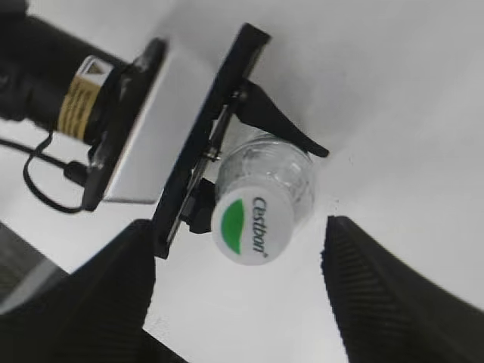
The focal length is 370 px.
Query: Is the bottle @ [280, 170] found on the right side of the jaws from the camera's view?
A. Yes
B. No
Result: A
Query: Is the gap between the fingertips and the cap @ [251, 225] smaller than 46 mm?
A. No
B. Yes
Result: B
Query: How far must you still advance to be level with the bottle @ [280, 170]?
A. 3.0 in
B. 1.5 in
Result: A
